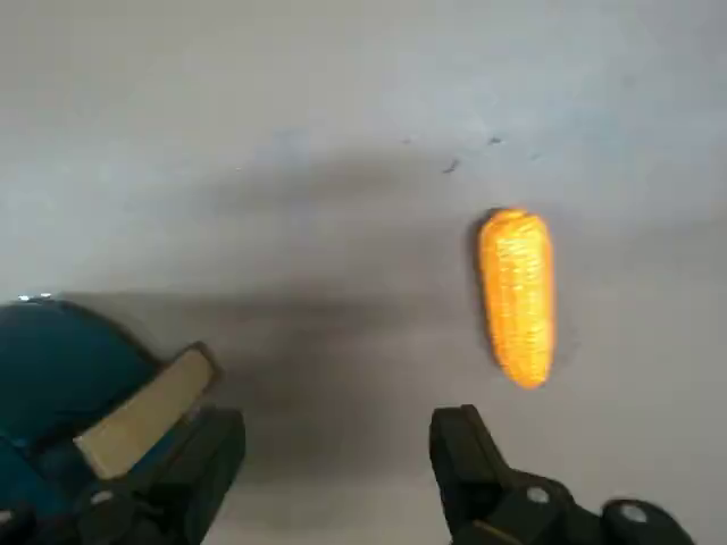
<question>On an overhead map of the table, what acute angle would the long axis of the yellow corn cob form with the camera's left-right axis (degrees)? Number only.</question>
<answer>80</answer>
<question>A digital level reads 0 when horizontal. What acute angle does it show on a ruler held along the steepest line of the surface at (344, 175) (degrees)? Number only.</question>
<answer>0</answer>
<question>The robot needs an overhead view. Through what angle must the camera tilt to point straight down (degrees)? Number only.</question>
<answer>16</answer>
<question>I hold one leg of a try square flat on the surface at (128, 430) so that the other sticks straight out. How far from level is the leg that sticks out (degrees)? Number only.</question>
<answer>6</answer>
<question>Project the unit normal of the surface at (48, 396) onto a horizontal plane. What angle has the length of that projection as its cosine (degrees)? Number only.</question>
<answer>3</answer>
